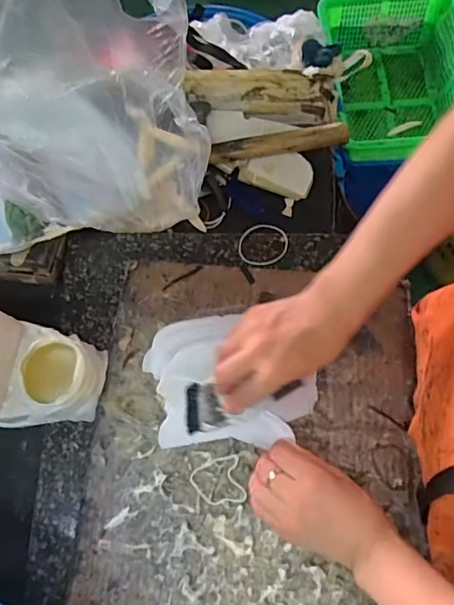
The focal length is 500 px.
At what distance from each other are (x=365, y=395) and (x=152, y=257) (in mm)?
282

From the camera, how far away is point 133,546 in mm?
481

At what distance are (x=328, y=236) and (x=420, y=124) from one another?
0.611 m

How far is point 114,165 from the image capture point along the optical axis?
0.560 m

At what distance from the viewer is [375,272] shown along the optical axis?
418 millimetres

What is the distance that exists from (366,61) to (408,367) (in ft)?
1.899

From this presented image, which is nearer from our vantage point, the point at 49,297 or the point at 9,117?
the point at 9,117

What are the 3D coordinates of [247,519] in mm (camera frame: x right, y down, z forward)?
(19, 208, 486)

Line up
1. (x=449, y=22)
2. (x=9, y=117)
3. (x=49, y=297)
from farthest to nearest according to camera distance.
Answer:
1. (x=449, y=22)
2. (x=49, y=297)
3. (x=9, y=117)

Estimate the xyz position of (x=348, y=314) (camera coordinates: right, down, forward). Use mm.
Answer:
(101, 10, 422)

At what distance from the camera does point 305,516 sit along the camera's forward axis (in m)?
0.429

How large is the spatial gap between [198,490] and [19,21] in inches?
19.56

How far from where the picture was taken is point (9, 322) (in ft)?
1.656

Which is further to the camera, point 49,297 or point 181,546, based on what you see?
point 49,297

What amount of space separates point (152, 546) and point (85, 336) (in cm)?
22.6

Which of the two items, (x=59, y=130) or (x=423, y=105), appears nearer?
(x=59, y=130)

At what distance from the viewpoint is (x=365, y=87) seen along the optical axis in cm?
108.1

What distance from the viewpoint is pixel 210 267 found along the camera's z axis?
0.581 metres

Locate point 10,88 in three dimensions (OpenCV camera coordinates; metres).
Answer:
(-0.228, -0.225, 0.512)

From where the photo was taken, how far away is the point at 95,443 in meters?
0.513

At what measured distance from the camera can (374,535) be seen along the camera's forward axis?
41.6cm

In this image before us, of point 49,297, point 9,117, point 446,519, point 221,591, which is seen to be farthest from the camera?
point 49,297

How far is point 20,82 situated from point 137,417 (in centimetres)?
37.3
